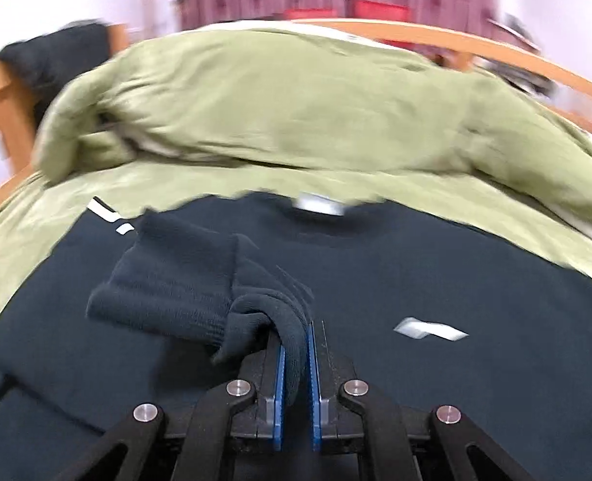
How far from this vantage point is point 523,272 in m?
0.239

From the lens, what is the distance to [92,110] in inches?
19.05

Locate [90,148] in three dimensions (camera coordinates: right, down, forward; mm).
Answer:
(-458, -210, 534)

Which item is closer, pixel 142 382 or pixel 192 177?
pixel 142 382

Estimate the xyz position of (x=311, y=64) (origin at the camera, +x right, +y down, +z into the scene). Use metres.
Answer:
(0.028, -0.335, 0.500)

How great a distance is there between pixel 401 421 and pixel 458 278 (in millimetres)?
218

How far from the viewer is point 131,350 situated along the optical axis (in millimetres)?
202

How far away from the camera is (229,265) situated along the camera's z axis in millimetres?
134

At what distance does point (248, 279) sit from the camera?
12.9 centimetres

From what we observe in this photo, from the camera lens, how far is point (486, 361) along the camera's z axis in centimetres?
17.7

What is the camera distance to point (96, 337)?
0.683 ft

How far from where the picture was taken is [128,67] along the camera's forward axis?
448mm

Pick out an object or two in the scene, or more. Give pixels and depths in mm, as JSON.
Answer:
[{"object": "small white logo", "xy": [432, 330], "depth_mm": 206}]

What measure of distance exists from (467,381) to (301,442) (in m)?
0.121

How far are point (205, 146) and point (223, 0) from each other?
2053 millimetres

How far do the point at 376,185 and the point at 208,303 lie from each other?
326mm

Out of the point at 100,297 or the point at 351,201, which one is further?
the point at 351,201

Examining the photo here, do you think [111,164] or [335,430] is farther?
[111,164]
